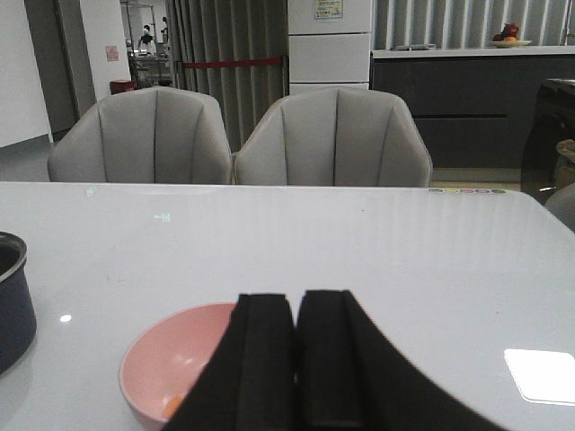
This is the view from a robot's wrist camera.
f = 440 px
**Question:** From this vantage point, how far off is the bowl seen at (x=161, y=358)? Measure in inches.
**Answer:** 14.3 inches

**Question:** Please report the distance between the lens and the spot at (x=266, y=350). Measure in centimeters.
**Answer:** 8.5 centimeters

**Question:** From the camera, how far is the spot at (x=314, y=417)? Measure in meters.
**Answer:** 0.074 meters

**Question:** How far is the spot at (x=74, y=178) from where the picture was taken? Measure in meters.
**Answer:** 1.138 meters

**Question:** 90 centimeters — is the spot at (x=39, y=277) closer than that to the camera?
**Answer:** yes

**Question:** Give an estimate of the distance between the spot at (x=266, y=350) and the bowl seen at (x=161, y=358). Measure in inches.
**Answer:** 12.3 inches

